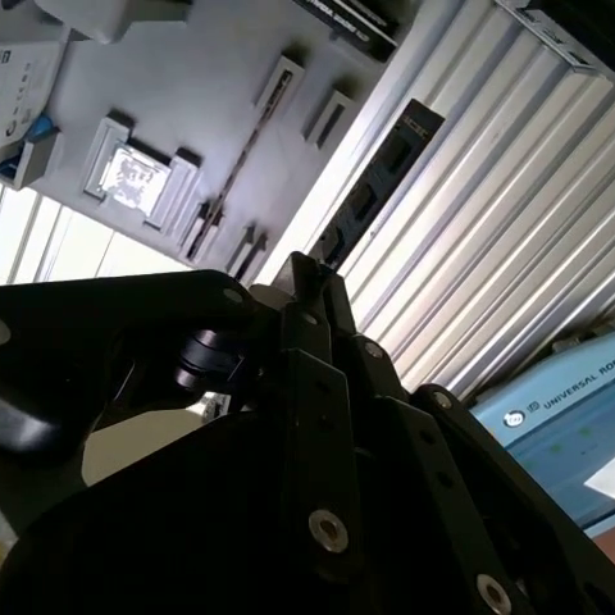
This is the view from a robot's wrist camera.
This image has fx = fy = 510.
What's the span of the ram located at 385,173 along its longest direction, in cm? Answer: I'd guess 5.1 centimeters.
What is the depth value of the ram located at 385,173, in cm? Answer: The depth is 14.5 centimeters.
